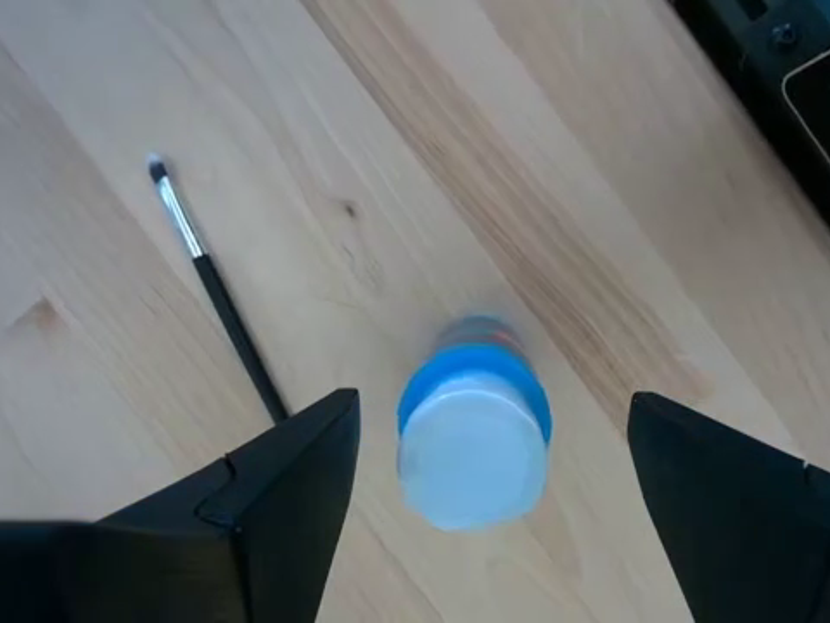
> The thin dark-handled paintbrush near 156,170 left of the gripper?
Yes
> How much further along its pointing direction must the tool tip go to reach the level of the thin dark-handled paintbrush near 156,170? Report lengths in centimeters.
10.6 cm
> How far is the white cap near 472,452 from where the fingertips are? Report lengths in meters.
0.013 m
